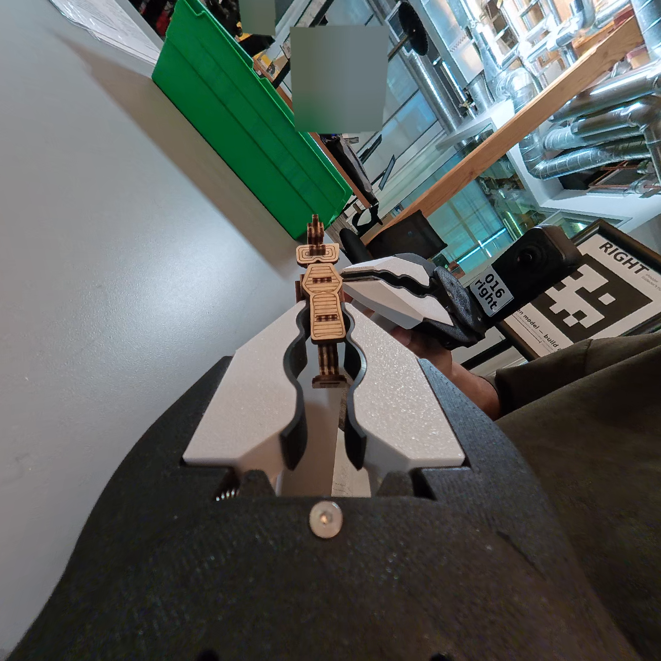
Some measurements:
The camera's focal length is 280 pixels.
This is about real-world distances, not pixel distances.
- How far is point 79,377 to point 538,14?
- 5.218 m.
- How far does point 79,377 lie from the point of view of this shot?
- 0.110 m.
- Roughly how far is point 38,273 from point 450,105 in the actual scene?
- 6.371 m.
